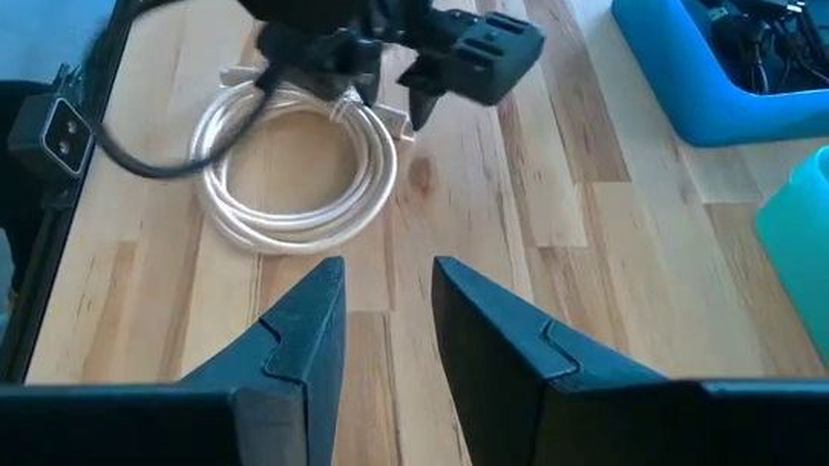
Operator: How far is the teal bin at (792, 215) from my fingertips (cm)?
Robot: 33 centimeters
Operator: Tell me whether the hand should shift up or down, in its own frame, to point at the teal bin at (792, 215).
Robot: down
